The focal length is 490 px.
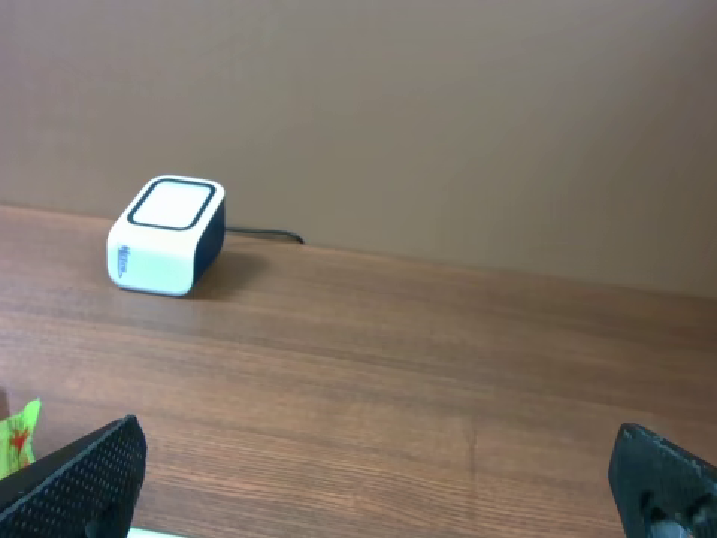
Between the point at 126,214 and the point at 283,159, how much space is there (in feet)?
0.63

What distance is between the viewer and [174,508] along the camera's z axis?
28.2 cm

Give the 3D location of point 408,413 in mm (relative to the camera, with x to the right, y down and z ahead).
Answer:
(39, 110, 370)

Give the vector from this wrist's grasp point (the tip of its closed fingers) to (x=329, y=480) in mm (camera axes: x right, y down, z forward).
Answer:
(-22, 100, 214)

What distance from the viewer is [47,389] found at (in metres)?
0.36

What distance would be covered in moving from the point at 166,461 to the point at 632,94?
56.8 centimetres

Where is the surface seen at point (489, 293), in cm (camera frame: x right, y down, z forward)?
(15.4, 2.9, 56.2)

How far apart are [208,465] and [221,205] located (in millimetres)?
296

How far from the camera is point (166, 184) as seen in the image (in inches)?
21.15

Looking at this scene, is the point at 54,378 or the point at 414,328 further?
the point at 414,328

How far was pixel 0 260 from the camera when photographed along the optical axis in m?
0.53

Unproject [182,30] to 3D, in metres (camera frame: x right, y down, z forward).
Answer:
(-0.197, -0.268, 0.549)

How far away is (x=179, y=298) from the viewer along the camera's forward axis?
0.49 meters

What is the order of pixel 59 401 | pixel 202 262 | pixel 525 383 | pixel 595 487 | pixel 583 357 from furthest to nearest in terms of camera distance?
pixel 202 262, pixel 583 357, pixel 525 383, pixel 59 401, pixel 595 487

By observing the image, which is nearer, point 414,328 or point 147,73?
point 414,328

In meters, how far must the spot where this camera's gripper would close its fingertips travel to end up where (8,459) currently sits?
0.27

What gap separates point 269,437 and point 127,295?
0.24m

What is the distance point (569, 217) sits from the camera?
0.59 meters

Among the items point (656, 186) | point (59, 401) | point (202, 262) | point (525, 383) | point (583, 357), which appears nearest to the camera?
point (59, 401)

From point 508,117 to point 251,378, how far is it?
39.8cm

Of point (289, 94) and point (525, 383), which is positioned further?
point (289, 94)

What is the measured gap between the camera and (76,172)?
2.104 feet

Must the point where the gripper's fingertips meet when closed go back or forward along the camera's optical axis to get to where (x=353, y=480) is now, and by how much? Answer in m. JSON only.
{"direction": "forward", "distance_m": 0.215}

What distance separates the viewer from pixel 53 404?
0.35 meters

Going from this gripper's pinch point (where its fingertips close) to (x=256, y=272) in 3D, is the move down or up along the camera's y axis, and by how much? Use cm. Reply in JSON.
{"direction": "up", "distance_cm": 3.0}

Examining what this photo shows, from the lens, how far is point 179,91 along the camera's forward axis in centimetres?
58.0

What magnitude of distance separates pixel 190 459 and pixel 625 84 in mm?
553
